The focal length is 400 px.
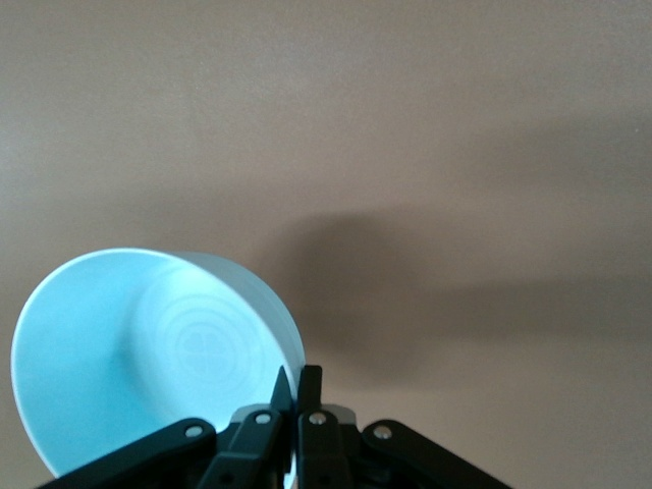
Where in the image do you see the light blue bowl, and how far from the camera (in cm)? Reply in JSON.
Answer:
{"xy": [123, 347], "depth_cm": 18.8}

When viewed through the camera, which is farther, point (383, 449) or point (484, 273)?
point (484, 273)

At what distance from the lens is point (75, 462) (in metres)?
0.163

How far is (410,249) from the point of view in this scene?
9.09 inches

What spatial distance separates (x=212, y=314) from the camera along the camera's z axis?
0.180 meters

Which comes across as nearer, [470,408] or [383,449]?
[383,449]

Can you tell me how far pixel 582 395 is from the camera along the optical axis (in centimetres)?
23.5

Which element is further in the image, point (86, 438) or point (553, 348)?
point (553, 348)

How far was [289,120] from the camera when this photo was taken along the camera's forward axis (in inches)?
8.79

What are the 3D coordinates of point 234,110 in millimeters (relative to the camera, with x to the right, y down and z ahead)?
(-55, -79, 229)

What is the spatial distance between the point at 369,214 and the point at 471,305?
0.081 metres

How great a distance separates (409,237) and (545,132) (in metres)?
0.087

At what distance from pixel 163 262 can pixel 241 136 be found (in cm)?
9.4

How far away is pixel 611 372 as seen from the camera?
0.226 m

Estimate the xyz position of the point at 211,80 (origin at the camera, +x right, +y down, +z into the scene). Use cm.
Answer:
(-6.8, -9.6, 22.7)

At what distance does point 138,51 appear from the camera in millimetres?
231

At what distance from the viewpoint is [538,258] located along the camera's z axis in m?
0.216

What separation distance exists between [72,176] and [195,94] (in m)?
0.115
